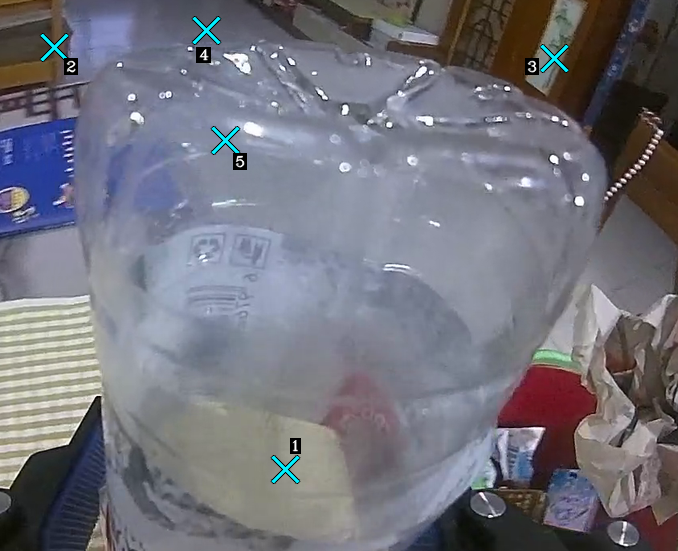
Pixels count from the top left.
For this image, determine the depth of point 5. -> 0.06 meters
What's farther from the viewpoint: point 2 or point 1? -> Point 2
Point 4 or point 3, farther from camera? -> Point 4
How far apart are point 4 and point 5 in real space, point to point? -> 3.21 meters
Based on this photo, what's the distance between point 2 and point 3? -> 2.10 meters
